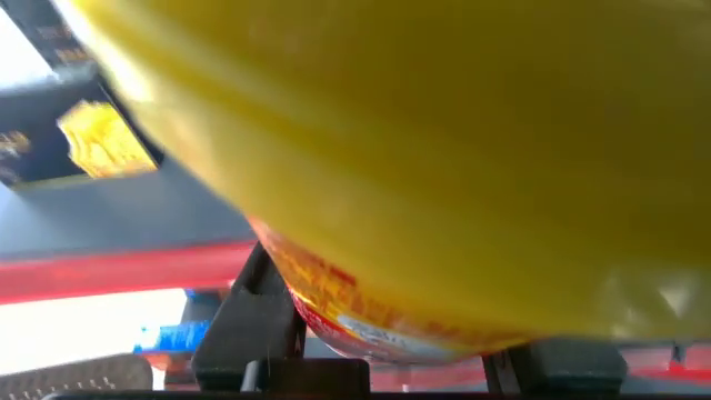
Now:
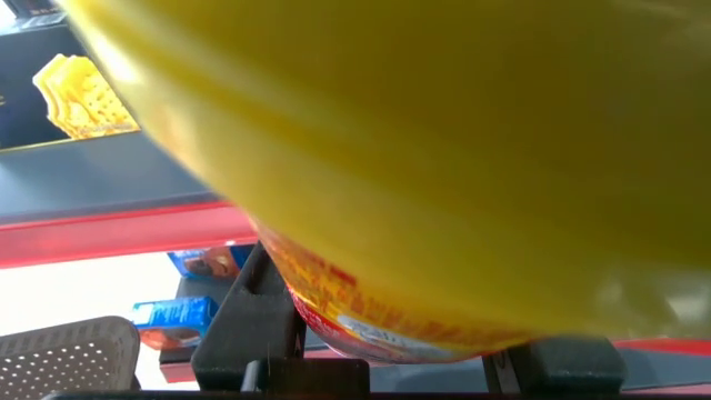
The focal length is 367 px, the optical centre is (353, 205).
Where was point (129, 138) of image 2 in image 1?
[145, 176]
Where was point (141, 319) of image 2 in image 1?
[148, 343]
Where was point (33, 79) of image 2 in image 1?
[58, 122]
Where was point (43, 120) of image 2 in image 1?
[65, 160]
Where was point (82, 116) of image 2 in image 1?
[102, 156]
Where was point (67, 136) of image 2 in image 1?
[87, 175]
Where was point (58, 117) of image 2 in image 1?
[79, 157]
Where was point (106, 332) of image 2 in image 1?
[121, 370]
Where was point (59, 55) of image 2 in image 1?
[82, 99]
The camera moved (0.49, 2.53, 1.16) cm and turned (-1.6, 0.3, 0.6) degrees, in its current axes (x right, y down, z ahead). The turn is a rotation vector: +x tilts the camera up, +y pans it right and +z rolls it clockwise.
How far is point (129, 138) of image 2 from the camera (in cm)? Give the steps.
Match in image 1: (145, 176)
Lens distortion: small
Without the rotation = (145, 176) rotated by (1.6, -0.3, -0.6) degrees = (142, 168)
Disparity in y = 168 − 138 = 30 px
Pixels from centre = 168 − 205 = -37 px
Depth = (focal length × move down − pixels from centre × move ahead) ÷ disparity = (367 × 2.53 − (-37) × 1.16) ÷ 30 = (928.51 − (-42.92)) ÷ 30 = 971.43 ÷ 30 = 32.4 cm
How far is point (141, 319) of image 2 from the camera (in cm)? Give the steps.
Match in image 1: (148, 343)
Lens distortion: small
Without the rotation = (148, 343) rotated by (1.6, -0.3, -0.6) degrees = (149, 334)
Disparity in y = 334 − 319 = 15 px
Pixels from centre = 334 − 205 = 129 px
Depth = (focal length × move down − pixels from centre × move ahead) ÷ disparity = (367 × 2.53 − 129 × 1.16) ÷ 15 = (928.51 − 149.64) ÷ 15 = 778.87 ÷ 15 = 51.9 cm
